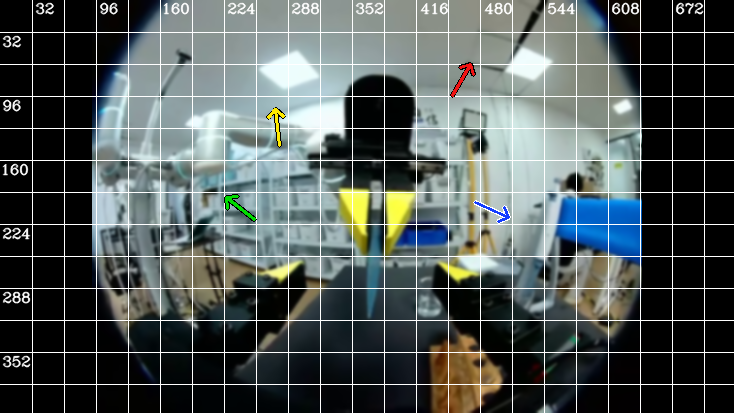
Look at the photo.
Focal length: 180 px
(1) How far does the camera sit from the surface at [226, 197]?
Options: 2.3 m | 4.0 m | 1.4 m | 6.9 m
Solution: 2.3 m
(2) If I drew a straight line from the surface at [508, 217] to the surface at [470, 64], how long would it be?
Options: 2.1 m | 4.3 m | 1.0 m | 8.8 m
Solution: 2.1 m
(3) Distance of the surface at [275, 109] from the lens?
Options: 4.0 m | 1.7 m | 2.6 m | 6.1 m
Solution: 2.6 m
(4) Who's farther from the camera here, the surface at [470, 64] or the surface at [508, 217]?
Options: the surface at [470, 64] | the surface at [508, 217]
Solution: the surface at [508, 217]
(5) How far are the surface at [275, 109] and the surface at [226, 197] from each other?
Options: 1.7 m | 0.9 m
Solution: 1.7 m
